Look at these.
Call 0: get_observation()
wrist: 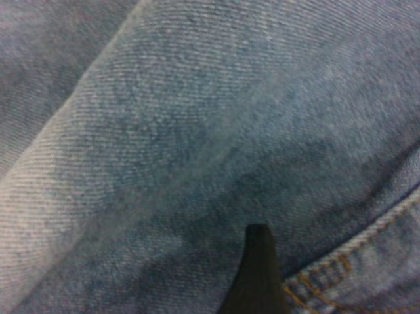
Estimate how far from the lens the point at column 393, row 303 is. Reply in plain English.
The point at column 393, row 303 sits about 13.3 cm away.
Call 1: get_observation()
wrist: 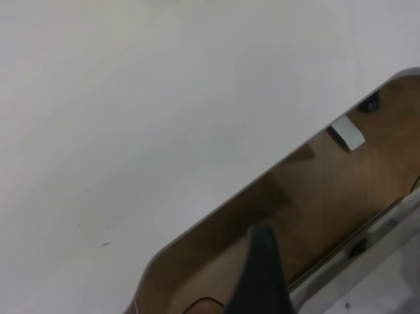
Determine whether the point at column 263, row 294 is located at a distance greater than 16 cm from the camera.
no
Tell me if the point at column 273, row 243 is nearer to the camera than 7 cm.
no
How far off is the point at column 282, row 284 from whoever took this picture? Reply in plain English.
Depth: 9.3 cm.
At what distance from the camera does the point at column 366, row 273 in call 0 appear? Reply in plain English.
It's about 13.3 cm away.
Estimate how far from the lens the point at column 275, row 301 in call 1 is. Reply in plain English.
That's 8.5 cm.
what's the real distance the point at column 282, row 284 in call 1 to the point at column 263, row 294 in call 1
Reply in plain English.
Straight line: 0.7 cm.
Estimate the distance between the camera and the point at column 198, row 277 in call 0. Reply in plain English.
Close to 13.2 cm.
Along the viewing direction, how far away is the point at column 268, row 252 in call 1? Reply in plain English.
Somewhere near 10.6 cm.
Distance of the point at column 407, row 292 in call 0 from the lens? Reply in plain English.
The camera is 13.2 cm from the point at column 407, row 292 in call 0.
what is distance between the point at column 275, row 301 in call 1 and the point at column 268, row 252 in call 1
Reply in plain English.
About 2.1 cm apart.
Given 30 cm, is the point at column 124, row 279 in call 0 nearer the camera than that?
yes
